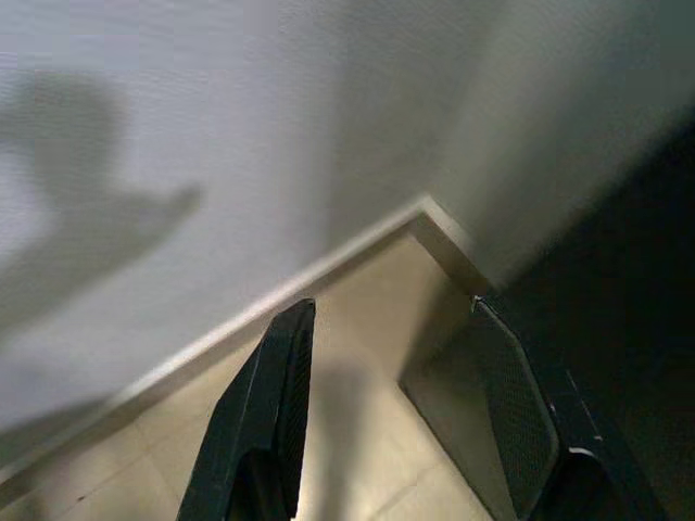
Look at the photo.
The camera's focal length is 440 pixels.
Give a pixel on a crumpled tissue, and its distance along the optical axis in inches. I don't see the crumpled tissue anywhere in the frame.
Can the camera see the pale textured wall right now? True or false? True
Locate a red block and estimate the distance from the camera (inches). No red block in view, so I can't say.
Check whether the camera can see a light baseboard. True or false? True
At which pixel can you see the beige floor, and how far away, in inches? x=358, y=327, 32.4in
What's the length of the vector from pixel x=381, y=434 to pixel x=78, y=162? 25.5in
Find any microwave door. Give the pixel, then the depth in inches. I can't find the microwave door in this picture.
